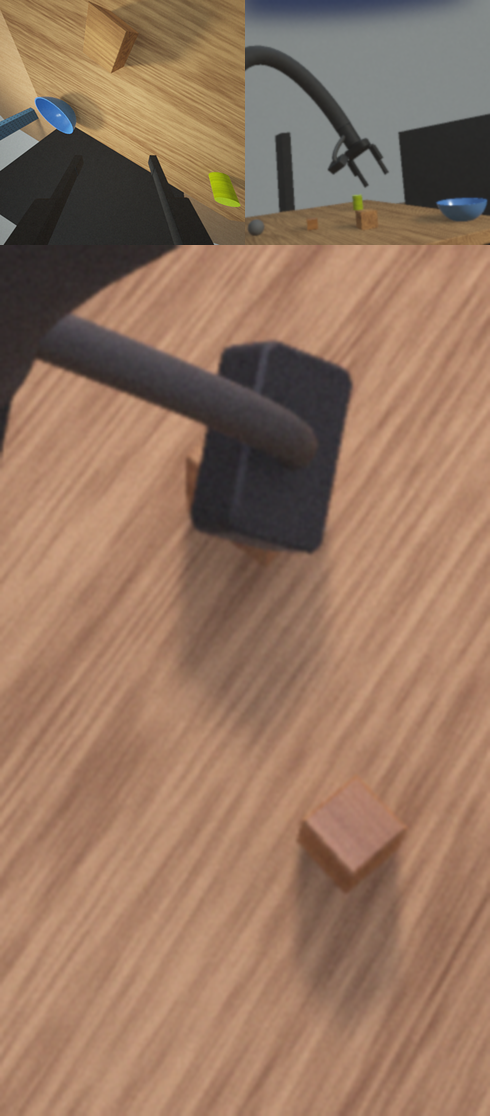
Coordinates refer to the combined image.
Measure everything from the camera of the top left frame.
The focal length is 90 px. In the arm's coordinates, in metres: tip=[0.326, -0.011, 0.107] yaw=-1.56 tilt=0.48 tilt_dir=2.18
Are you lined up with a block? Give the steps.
Block: pixel (107, 38)
Going straight down, the gripper lands at: (139, 111)
Error right in the image ≈ -0.041 m
Error up in the image ≈ 0.113 m
Image right, in the arm's axes = (cos(yaw), sin(yaw)) = (cos(-1.56), sin(-1.56)) = (0.011, -1.000)
Image up, in the arm's axes = (-sin(yaw), cos(yaw)) = (1.000, 0.011)
Move = error right · image right + error up · image up = -0.041 · (0.011, -1.000) + 0.113 · (1.000, 0.011) = (0.113, 0.042) m
New position = tip + move = (0.326, -0.011) + (0.113, 0.042) = (0.439, 0.031) m
Length of the move = √(0.113² + 0.042²) = 0.121 m
Lined up (within 0.02 m)? 0.121 ≥ 0.02, so no
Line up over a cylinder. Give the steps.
Cylinder: pixel (223, 189)
Going straight down, the gripper lands at: (139, 111)
Error right in the image ≈ 0.206 m
Error up in the image ≈ -0.112 m
Image right, in the arm's axes = (cos(yaw), sin(yaw)) = (cos(-1.56), sin(-1.56)) = (0.011, -1.000)
Image up, in the arm's axes = (-sin(yaw), cos(yaw)) = (1.000, 0.011)
Move = error right · image right + error up · image up = 0.206 · (0.011, -1.000) + (-0.112) · (1.000, 0.011) = (-0.110, -0.207) m
New position = tip + move = (0.326, -0.011) + (-0.110, -0.207) = (0.216, -0.218) m
Length of the move = √((-0.110)² + (-0.207)²) = 0.234 m
Lined up to begin with (within 0.02 m)? 0.234 ≥ 0.02, so no
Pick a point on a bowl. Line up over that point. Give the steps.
Bowl: pixel (56, 114)
Going straight down, the gripper lands at: (139, 111)
Error right in the image ≈ -0.280 m
Error up in the image ≈ -0.085 m
Image right, in the arm's axes = (cos(yaw), sin(yaw)) = (cos(-1.56), sin(-1.56)) = (0.011, -1.000)
Image up, in the arm's axes = (-sin(yaw), cos(yaw)) = (1.000, 0.011)
Move = error right · image right + error up · image up = -0.280 · (0.011, -1.000) + (-0.085) · (1.000, 0.011) = (-0.088, 0.279) m
New position = tip + move = (0.326, -0.011) + (-0.088, 0.279) = (0.238, 0.268) m
Length of the move = √((-0.088)² + 0.279²) = 0.293 m
Lined up to begin with (within 0.02 m)? 0.293 ≥ 0.02, so no
